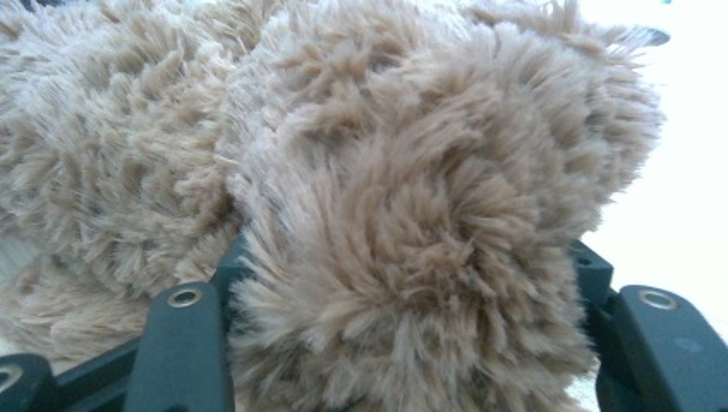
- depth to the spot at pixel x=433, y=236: 7 cm
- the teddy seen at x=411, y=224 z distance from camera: 7 cm
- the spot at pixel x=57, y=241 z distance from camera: 12 cm
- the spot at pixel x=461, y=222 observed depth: 7 cm
